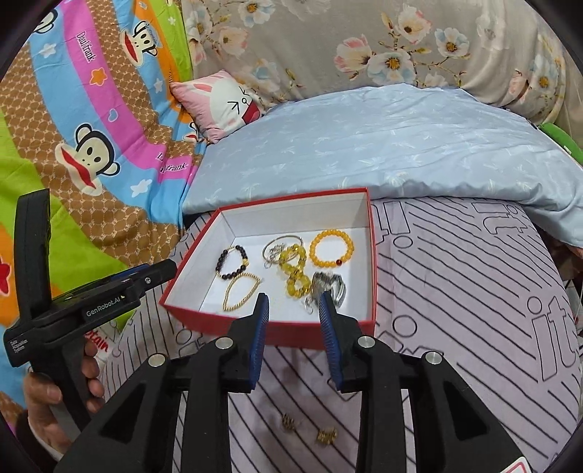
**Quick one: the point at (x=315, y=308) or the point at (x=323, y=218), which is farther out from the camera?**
point at (x=323, y=218)

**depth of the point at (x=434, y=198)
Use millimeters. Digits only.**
308

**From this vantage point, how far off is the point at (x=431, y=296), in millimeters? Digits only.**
205

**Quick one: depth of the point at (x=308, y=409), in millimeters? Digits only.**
166

